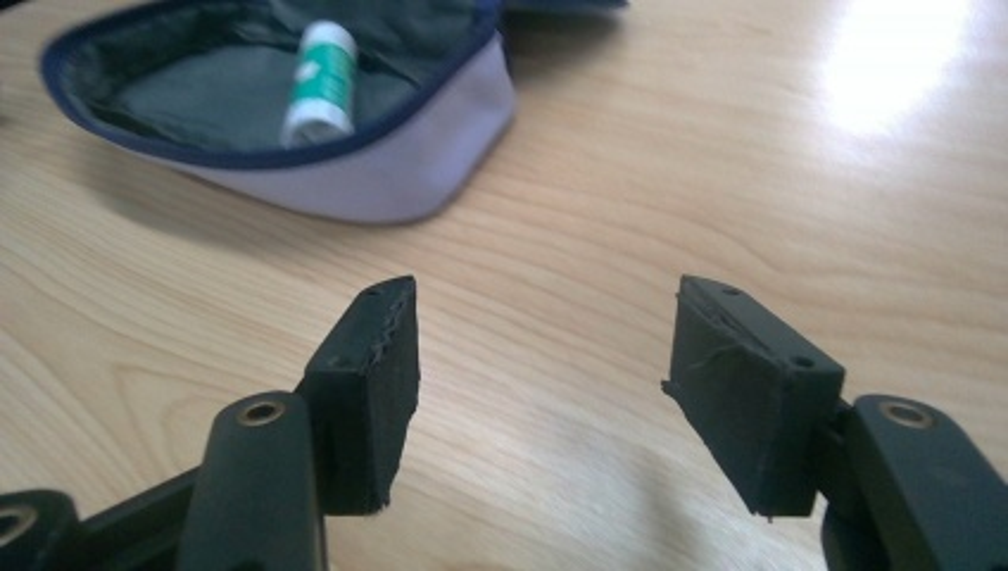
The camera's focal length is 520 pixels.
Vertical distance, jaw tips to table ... 3.8 cm
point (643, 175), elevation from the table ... 0.0 cm
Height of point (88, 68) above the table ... 2.9 cm
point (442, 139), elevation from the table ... 2.5 cm
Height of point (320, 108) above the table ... 2.7 cm
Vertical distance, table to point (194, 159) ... 3.3 cm
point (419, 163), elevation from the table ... 2.4 cm
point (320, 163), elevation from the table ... 3.5 cm
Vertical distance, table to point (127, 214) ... 0.0 cm
